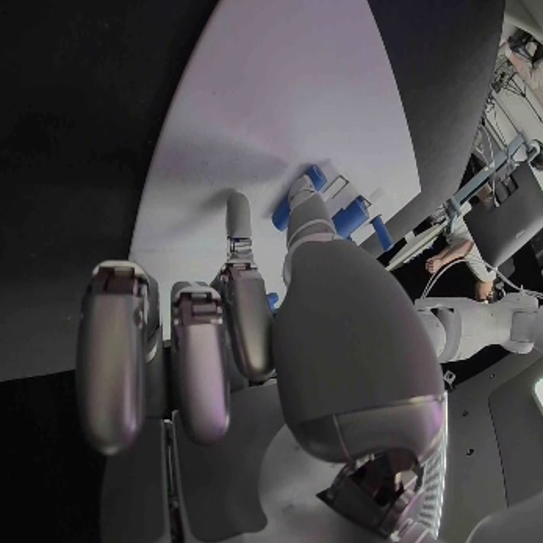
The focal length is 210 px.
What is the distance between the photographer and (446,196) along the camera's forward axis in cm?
45.4

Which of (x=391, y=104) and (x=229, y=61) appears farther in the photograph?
(x=391, y=104)

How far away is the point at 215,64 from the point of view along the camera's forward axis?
6.2 centimetres

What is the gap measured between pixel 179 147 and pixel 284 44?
58mm

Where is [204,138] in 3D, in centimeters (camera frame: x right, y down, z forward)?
(-3.2, -4.9, 8.7)

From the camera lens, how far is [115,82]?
5.2cm

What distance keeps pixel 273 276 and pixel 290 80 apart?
8.60 inches

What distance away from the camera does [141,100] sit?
6.4cm

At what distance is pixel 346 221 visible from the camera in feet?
0.569

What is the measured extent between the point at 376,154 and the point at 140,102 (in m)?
0.172

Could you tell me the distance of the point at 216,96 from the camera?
0.073 meters

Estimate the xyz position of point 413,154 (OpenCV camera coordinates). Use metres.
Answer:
(0.155, -0.101, 0.182)

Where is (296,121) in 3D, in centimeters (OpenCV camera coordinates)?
(1.3, -6.5, 10.1)

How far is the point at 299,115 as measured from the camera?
98 mm

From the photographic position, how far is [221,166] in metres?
0.105

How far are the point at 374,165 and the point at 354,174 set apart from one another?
0.024 meters

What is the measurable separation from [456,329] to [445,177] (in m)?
0.244

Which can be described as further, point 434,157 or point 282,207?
point 434,157

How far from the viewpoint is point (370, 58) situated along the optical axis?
0.080 metres

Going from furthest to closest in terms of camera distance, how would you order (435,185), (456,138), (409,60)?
1. (435,185)
2. (456,138)
3. (409,60)

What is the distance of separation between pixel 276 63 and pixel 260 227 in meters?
0.110

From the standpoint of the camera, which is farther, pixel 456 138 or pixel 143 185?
pixel 456 138

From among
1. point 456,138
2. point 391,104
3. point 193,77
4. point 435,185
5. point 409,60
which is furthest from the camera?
point 435,185
